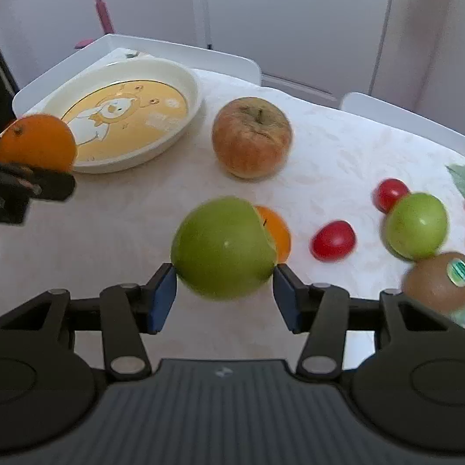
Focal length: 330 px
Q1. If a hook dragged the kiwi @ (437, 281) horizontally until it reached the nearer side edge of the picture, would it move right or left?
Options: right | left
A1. right

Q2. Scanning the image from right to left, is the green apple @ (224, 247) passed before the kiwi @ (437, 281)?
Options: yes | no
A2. no

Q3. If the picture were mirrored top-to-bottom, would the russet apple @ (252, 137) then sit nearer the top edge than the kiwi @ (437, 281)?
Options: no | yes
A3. no

